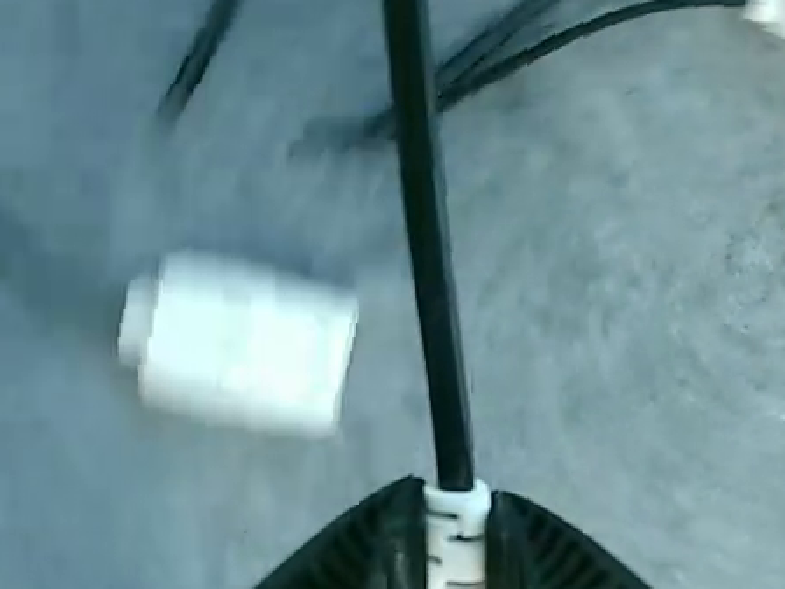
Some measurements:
The true width of the white socket is 6 cm.
The z-distance from the camera to the white socket is 23 cm.
